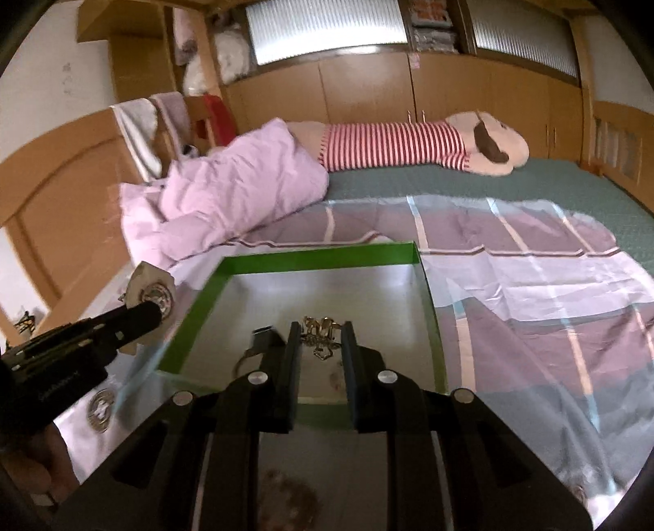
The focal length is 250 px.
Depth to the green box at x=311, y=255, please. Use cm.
33.3
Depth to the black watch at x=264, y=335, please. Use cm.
22.9
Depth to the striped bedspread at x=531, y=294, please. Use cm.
26.9
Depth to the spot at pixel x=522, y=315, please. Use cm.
24.7
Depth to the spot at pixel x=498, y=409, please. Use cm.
17.2
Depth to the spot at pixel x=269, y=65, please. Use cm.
88.0
